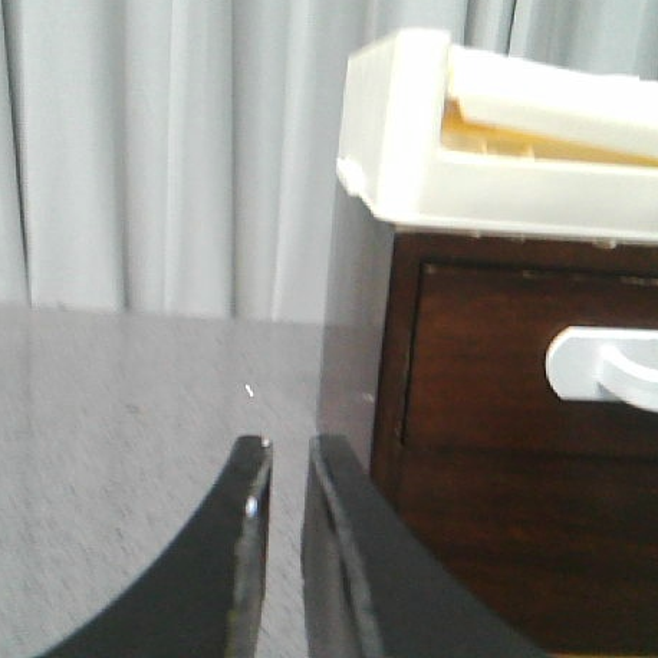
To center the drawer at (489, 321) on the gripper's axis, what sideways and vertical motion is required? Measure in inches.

The alignment correction needed for the drawer at (489, 321) in the tool frame is 3.3 in to the right and 1.7 in down.

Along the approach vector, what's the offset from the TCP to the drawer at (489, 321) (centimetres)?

Approximately 16.9 cm.

